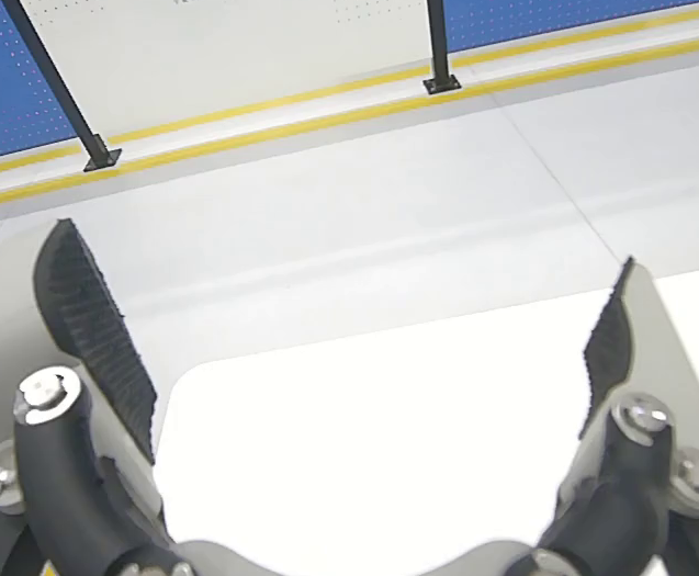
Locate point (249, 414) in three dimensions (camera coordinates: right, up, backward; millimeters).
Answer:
(-82, -103, -444)

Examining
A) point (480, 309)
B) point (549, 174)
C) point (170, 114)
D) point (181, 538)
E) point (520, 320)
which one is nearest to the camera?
point (181, 538)

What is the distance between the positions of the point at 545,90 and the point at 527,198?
2.086ft

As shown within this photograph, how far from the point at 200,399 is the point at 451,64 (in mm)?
1993

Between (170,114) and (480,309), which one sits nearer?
(480,309)

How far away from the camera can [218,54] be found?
1.974 metres

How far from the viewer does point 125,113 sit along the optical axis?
212.9 centimetres

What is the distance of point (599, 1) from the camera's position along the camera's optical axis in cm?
190.4

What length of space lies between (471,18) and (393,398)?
192.3 cm

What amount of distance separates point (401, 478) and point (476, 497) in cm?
5.4

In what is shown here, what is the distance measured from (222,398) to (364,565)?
183mm

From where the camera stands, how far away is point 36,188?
2.145 meters

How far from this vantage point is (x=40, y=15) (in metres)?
1.822

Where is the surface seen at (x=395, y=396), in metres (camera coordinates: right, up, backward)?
(0.037, -0.087, -0.429)

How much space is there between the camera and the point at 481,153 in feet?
5.593

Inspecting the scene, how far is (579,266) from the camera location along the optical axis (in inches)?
51.51

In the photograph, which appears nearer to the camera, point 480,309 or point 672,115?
point 480,309

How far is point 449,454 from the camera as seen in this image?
1.275 feet

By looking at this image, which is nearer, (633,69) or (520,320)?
(520,320)

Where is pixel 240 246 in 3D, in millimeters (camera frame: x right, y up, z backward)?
(-342, 132, -1661)

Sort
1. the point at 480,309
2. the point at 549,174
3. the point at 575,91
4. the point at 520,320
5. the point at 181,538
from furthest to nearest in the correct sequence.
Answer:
1. the point at 575,91
2. the point at 549,174
3. the point at 480,309
4. the point at 520,320
5. the point at 181,538

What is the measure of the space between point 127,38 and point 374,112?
0.969 meters

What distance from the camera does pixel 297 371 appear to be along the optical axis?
463 mm
